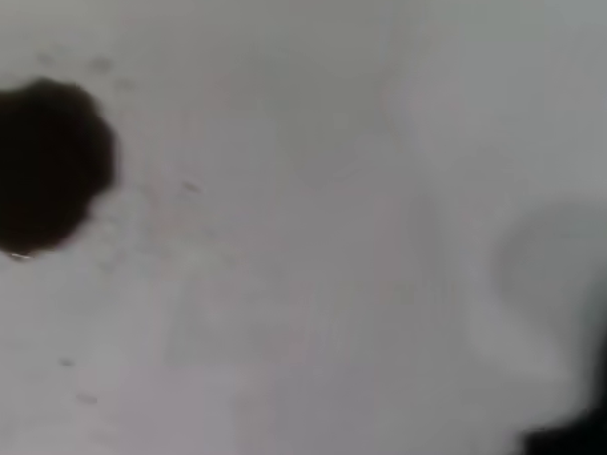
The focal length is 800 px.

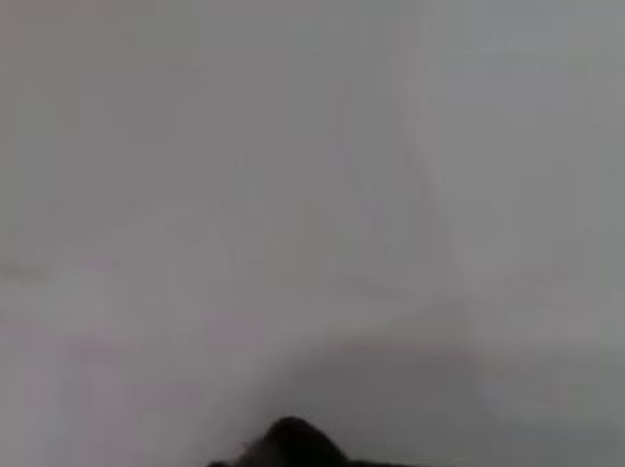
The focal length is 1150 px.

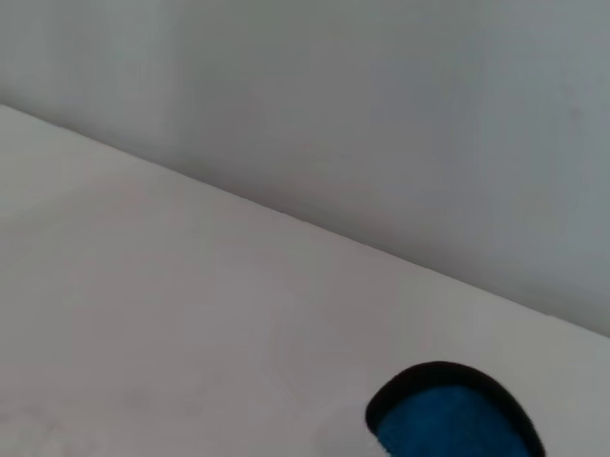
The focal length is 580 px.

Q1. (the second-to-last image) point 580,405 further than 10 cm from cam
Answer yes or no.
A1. yes

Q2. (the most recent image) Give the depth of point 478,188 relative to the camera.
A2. approximately 44.8 cm

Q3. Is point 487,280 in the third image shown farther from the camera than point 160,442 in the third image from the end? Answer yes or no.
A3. yes

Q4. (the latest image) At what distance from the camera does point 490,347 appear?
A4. approximately 40.3 cm

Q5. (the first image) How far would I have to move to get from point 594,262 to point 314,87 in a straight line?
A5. approximately 9.7 cm

